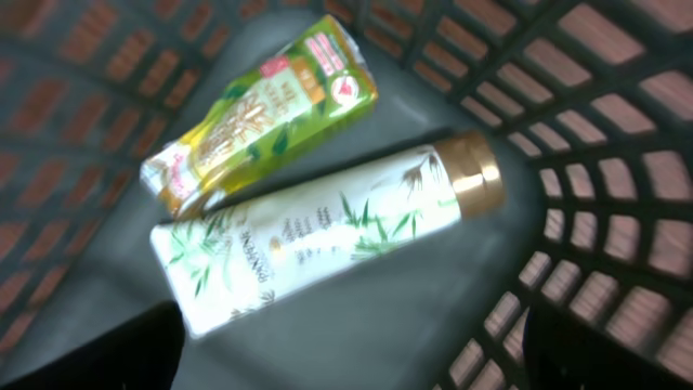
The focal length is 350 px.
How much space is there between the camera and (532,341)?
3.18 inches

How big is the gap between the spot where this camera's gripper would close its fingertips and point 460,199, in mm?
120

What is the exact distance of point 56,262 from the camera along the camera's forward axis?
208 mm

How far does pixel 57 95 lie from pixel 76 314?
17.1 centimetres

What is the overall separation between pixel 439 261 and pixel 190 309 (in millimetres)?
159

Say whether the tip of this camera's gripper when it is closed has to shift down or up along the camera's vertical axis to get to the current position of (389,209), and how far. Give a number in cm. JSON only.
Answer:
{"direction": "up", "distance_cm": 2.7}

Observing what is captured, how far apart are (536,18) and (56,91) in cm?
18.3

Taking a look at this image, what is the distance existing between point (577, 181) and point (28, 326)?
1.113ft

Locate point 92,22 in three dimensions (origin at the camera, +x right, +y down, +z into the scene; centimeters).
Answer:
(-9.6, -6.6, 13.1)

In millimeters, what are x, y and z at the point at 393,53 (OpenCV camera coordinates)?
(27, -85, 208)

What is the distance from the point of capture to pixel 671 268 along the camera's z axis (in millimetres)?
133

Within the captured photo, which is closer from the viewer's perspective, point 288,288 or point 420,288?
point 288,288

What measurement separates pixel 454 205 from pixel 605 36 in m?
0.102

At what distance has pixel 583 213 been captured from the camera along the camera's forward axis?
182mm

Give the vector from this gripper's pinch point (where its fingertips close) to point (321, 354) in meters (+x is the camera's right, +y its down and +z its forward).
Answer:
(-0.018, 0.074, 0.144)

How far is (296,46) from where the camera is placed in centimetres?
19.3

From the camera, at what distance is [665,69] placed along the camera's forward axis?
108 millimetres

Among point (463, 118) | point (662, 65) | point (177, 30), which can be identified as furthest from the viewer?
point (463, 118)

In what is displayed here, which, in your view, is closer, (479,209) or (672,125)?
(672,125)

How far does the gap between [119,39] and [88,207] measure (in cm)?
10.4

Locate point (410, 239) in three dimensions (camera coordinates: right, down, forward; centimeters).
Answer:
(3.5, 2.4, 19.9)

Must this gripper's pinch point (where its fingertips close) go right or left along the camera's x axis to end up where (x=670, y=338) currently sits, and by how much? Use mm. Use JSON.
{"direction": "right", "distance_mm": 115}

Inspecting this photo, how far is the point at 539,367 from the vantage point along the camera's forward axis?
0.078 metres

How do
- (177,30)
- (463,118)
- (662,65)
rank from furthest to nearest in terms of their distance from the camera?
1. (463,118)
2. (177,30)
3. (662,65)

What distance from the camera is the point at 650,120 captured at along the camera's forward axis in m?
0.126

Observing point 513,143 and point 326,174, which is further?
point 326,174

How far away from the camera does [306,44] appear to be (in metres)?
0.191
